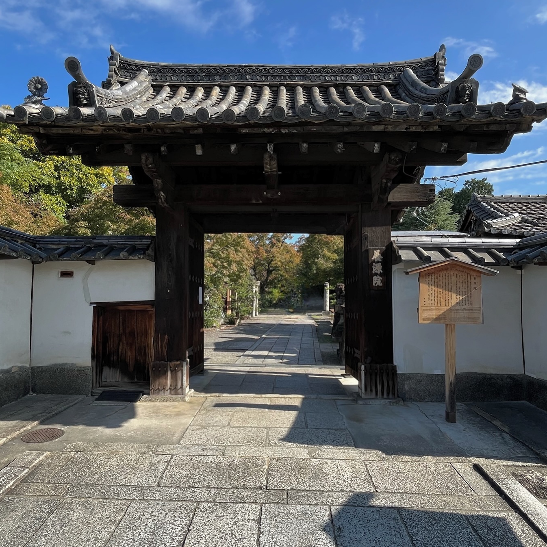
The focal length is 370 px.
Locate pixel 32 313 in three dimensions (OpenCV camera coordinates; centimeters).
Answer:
(-428, 70, 659)

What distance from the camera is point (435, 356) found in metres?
6.11

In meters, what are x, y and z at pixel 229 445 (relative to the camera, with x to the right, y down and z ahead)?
(-0.52, 1.99, 4.33)

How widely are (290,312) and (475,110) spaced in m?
36.1

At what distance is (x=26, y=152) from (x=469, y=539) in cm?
2526

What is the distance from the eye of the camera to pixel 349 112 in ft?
13.9

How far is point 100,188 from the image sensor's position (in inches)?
815

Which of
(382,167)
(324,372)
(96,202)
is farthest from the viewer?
(96,202)

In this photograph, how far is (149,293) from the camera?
6443mm

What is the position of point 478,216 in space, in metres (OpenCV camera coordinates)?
(7.44, -2.08, 13.49)

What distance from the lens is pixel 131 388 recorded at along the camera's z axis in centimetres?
674

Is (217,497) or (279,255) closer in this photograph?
(217,497)

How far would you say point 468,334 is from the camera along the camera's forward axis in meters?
6.20

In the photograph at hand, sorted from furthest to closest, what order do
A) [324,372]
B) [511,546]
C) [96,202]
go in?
[96,202]
[324,372]
[511,546]

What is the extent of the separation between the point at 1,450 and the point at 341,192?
5.64m

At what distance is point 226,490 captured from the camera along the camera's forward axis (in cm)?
338

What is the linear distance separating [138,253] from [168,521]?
4219 millimetres

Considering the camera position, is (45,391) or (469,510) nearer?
(469,510)

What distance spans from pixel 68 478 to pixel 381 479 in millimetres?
3022

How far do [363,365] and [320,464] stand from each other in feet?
7.93

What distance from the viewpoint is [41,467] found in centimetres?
380

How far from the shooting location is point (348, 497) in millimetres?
3312

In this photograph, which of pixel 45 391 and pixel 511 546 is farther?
pixel 45 391
